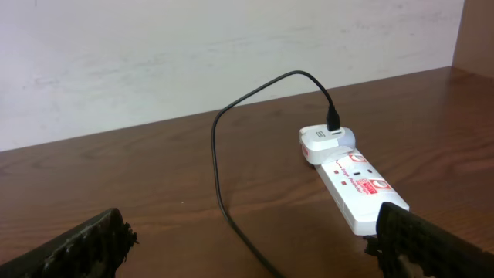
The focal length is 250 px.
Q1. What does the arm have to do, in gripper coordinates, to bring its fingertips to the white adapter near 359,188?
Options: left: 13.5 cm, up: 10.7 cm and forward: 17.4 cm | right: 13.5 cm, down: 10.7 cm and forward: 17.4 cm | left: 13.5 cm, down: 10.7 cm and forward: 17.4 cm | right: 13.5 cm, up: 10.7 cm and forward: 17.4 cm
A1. right: 13.5 cm, down: 10.7 cm and forward: 17.4 cm

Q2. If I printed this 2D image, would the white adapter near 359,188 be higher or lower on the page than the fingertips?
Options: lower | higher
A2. higher

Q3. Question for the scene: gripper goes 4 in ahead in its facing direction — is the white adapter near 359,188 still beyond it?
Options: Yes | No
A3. Yes

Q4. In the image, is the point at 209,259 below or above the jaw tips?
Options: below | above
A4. below

